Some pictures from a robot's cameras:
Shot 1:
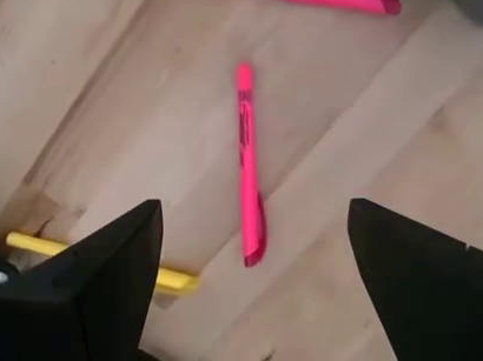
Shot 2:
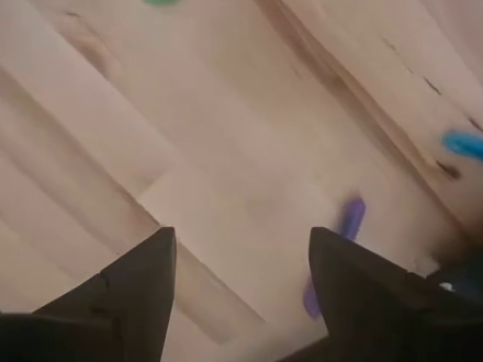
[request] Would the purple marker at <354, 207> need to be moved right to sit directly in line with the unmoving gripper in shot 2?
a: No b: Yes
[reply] a
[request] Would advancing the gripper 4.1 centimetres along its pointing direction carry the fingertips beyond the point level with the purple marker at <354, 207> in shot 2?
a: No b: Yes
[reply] a
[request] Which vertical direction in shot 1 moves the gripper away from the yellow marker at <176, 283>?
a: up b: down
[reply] a
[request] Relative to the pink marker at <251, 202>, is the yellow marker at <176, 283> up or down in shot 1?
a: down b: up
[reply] a
